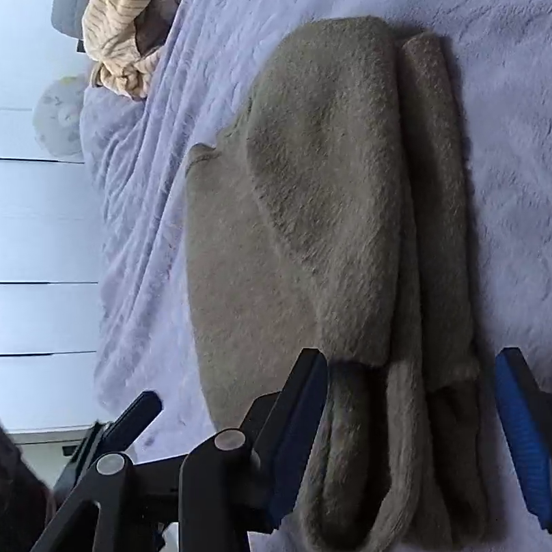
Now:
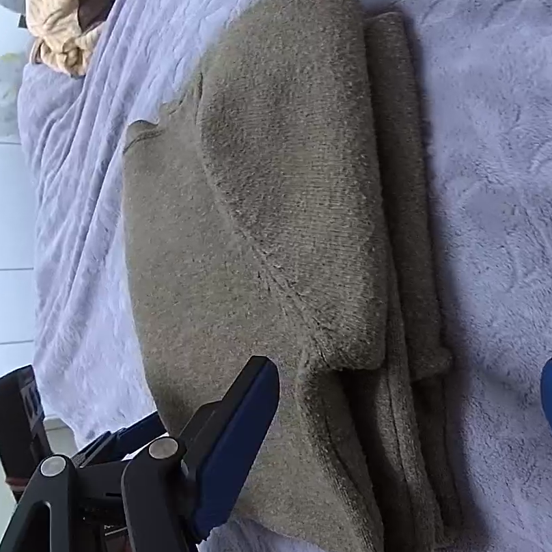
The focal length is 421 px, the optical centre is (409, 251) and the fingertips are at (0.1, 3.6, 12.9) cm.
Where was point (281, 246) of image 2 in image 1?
[316, 252]
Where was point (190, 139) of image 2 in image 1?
[242, 159]
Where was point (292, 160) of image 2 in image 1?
[331, 175]
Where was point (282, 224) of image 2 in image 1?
[318, 233]
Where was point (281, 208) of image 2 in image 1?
[317, 218]
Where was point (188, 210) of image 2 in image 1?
[241, 223]
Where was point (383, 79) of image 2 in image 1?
[419, 99]
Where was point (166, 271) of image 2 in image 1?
[219, 279]
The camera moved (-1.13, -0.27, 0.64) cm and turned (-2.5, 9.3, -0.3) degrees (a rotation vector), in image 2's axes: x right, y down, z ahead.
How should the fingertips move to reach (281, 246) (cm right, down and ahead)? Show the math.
Same point in image 1: (316, 252)
Lens distortion: too large to triangulate
Depth by eye ≈ 17.3 cm
Right of the camera = (x - centre x) · depth / focal length = (281 - 409) · 17.3 / 421 = -5.3 cm
Down from the camera = (y - centre y) · depth / focal length = (246 - 251) · 17.3 / 421 = -0.2 cm
From the fingertips = (right, down, depth) - fingertips = (-5.3, -0.2, 17.3) - (0.1, 3.6, 12.9) = (-5.4, -3.8, 4.4) cm
If I closed now, would that point be between the fingertips? no
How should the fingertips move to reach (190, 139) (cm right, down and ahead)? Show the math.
Same point in image 1: (242, 159)
Lens distortion: too large to triangulate
Depth by eye ≈ 23.2 cm
Right of the camera ≈ -13.7 cm
Down from the camera ≈ -7.0 cm
From the fingertips = (right, down, depth) - fingertips = (-13.7, -7.0, 23.2) - (0.1, 3.6, 12.9) = (-13.8, -10.6, 10.3) cm
If I closed now, would that point be between the fingertips? no
